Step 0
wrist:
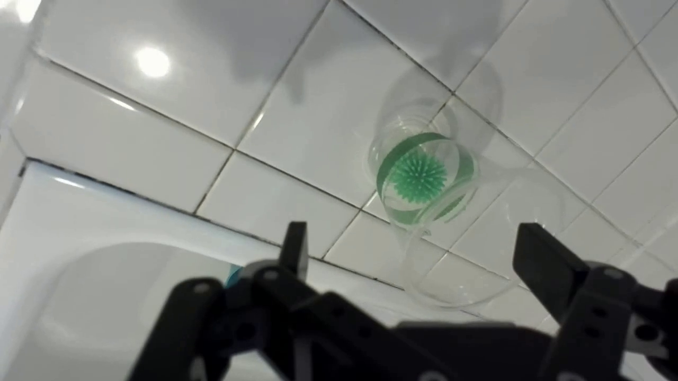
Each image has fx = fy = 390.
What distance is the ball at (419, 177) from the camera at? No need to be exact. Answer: 30 cm
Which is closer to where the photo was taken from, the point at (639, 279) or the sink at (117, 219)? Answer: the sink at (117, 219)
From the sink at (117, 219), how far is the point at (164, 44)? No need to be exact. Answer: 12 cm
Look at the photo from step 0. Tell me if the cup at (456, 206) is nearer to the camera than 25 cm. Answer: nope
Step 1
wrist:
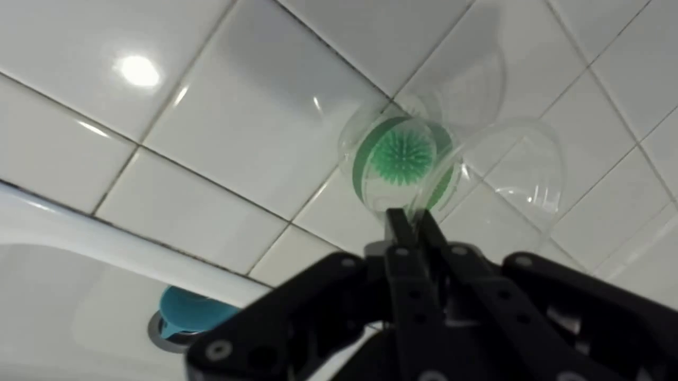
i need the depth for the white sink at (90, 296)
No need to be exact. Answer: 50 cm
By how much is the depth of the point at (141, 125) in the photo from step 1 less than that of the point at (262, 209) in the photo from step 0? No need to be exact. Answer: 6 cm
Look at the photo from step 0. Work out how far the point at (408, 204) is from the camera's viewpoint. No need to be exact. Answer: 32 cm
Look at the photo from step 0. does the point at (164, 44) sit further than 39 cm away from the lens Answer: nope
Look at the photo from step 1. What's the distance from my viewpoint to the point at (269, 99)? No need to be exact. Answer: 23 cm
